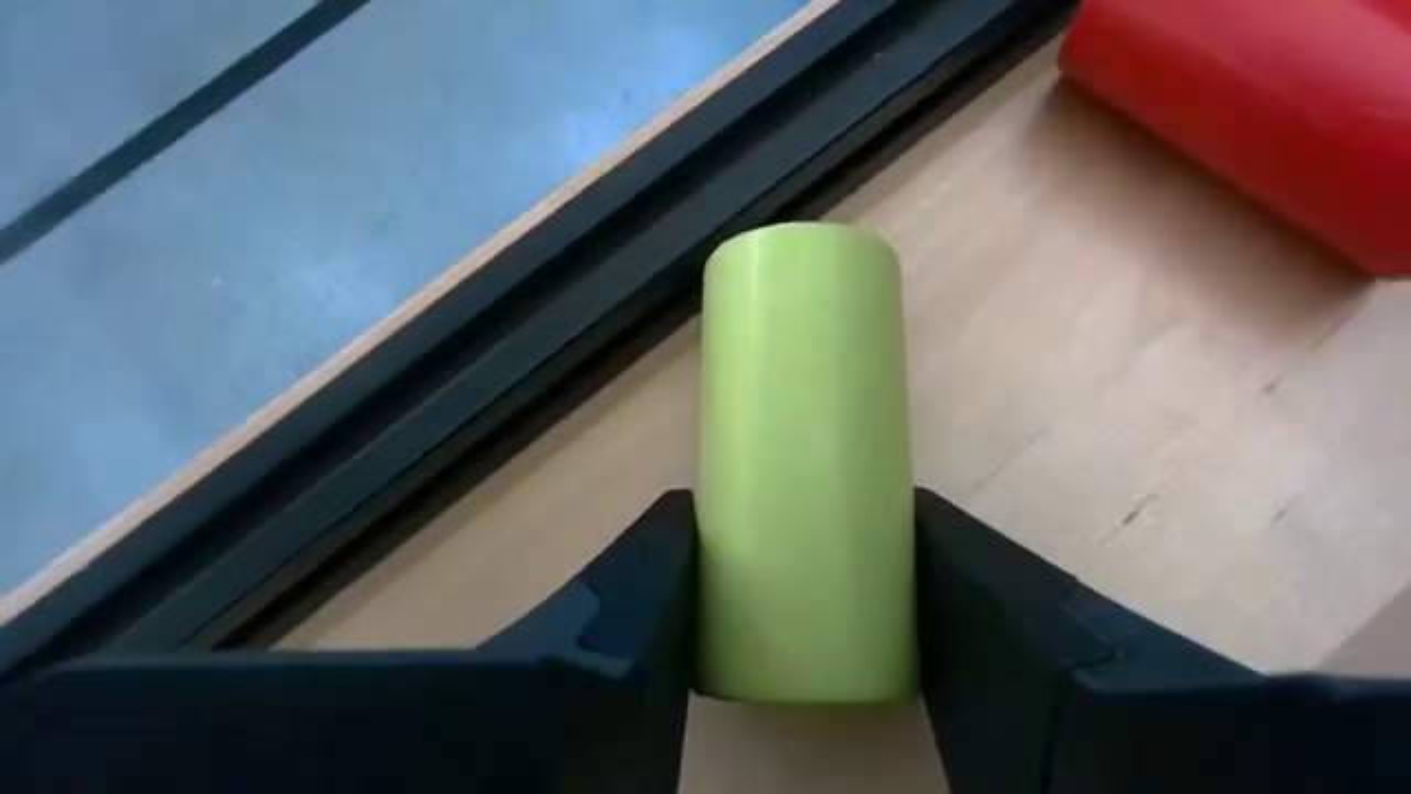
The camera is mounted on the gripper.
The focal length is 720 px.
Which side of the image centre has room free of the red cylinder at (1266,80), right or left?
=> left
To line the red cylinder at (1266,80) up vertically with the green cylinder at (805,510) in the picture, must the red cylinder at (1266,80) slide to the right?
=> no
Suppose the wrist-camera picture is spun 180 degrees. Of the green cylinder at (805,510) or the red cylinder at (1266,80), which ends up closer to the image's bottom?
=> the red cylinder
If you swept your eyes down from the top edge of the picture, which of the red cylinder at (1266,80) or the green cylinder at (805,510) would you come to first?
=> the red cylinder
